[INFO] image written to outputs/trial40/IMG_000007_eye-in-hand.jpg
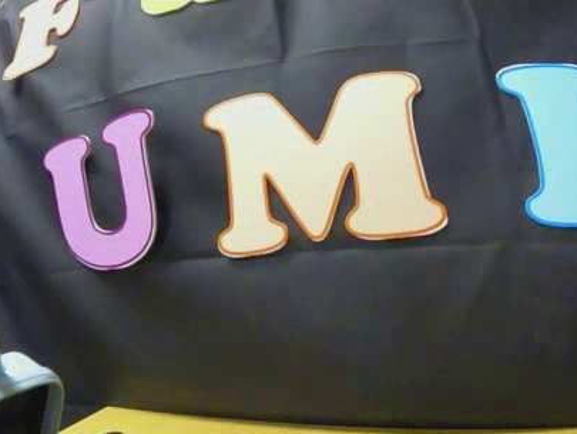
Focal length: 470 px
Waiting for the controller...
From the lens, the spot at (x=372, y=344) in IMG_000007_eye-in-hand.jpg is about 670 millimetres away.
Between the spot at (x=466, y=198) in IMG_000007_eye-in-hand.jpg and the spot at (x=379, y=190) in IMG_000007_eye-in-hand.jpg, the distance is 131 millimetres.
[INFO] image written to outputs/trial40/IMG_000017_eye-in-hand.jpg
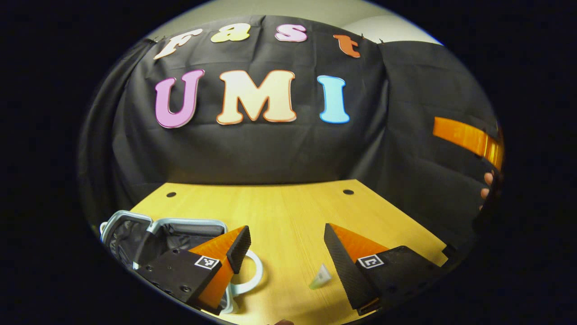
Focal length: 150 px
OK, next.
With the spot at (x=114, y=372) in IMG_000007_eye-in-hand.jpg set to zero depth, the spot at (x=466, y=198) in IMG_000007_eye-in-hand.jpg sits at -156 millimetres.
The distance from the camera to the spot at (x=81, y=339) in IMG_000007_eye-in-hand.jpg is 822 millimetres.
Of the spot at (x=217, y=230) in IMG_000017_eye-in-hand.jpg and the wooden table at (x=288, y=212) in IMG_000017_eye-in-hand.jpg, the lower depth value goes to the spot at (x=217, y=230) in IMG_000017_eye-in-hand.jpg.
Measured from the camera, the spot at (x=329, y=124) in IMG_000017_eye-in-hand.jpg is 608 millimetres away.
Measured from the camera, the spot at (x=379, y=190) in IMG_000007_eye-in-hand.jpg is 681 millimetres away.
